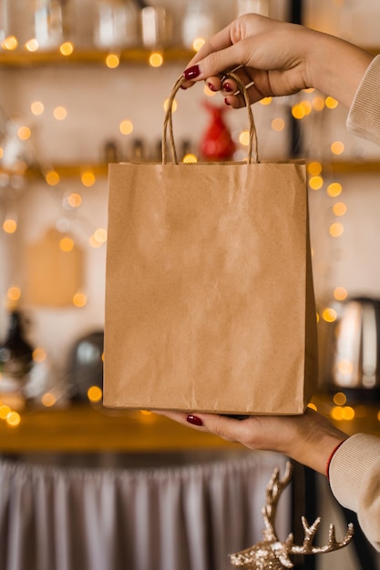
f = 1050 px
Confirm or deny: the kraft paper shopping bag at <210, 285> is wider than 40cm. True or false?
False.
Measured side to side, is the paper bag handle at <170, 122> larger than 20cm? True or false?
False.
Say which is nearer to the lens: the paper bag handle at <170, 122> or the reindeer antler at <274, 500>.
The paper bag handle.
how long is the kraft paper shopping bag at <210, 285> actually, not in the image
Round it.
Around 31cm.
